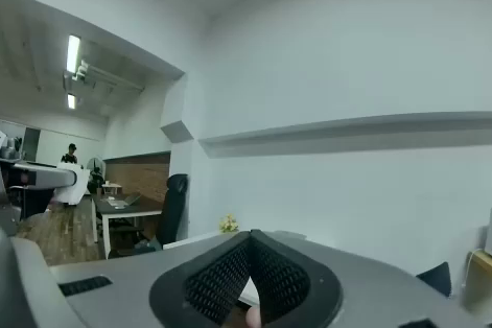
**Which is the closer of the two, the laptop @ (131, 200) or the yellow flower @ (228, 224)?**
The yellow flower

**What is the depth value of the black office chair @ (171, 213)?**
Approx. 1129 mm

